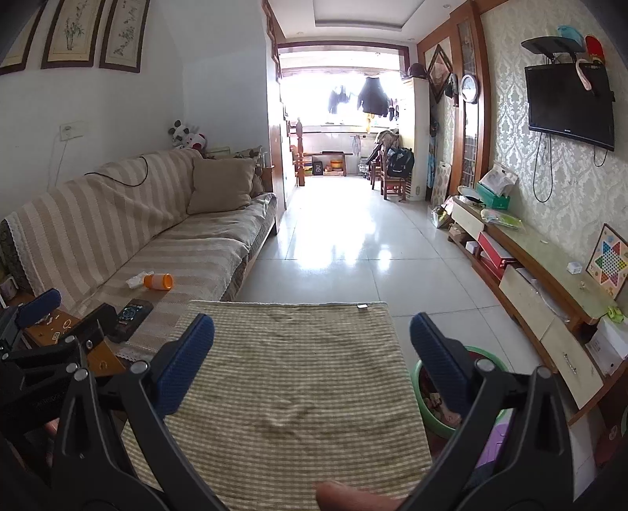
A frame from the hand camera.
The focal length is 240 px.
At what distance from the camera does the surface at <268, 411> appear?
approx. 1.1 feet

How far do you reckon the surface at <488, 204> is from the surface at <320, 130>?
approx. 11.6 feet

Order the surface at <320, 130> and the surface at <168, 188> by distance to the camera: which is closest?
the surface at <168, 188>

